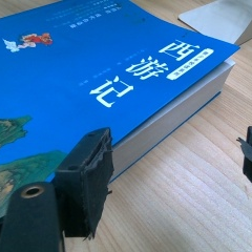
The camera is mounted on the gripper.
Prompt: Work out which of pixel 56,49 and the blue book at 67,85 is closer to the camera.
Response: The blue book at 67,85

Prompt: How far is the blue book at 67,85 away from pixel 207,214 in centimeters? Roughly is fine. Spell it out.
Response: Twelve centimetres

Prompt: From this vantage point, how far off is pixel 90,49 in centimeters? Roughly is fine. Spell it out.
Response: Eighteen centimetres

Prompt: How far off is pixel 241,49 from pixel 90,49 in centimeters? Roughly is fine. Spell it out.
Response: Seventeen centimetres

